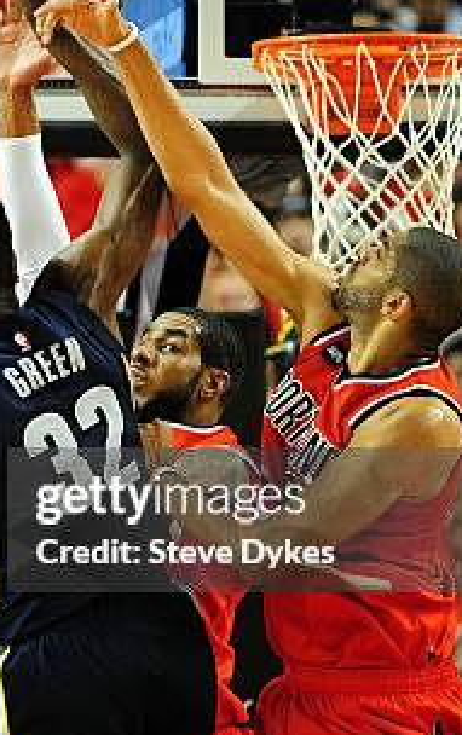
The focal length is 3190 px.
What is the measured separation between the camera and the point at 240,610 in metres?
6.97

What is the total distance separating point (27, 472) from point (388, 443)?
71cm

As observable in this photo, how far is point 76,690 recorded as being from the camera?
6031mm

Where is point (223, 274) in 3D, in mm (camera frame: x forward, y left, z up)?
(10061, 23, 294)

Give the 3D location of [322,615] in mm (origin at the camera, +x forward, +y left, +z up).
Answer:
(6305, -181, -489)

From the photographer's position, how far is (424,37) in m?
6.74

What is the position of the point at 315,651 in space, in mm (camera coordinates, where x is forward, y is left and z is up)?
(6331, -167, -562)

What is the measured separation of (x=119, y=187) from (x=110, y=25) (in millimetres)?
367

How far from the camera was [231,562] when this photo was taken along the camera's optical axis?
20.5 feet

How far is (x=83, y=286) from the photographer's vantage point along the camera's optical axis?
634 centimetres

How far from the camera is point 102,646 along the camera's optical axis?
6.06 m

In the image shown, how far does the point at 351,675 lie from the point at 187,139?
111cm

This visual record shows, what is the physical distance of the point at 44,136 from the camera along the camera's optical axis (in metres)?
6.94

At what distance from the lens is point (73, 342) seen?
20.2 feet

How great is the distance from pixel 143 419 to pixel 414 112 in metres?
0.92

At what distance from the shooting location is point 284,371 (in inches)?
304

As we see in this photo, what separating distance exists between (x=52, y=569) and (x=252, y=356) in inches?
46.7

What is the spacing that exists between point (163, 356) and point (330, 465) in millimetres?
464
